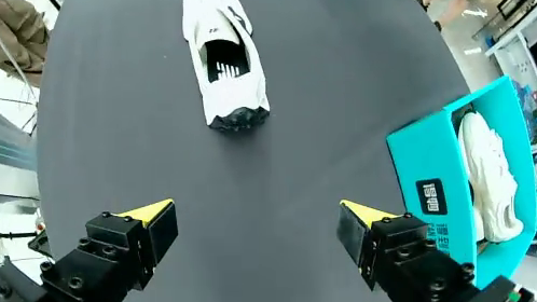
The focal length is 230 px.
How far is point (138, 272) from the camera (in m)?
0.066
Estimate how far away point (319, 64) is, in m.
0.364
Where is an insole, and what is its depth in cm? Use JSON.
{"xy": [228, 62], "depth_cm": 31.9}
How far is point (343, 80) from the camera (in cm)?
35.6
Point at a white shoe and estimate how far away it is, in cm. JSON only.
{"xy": [216, 24], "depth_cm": 27.7}
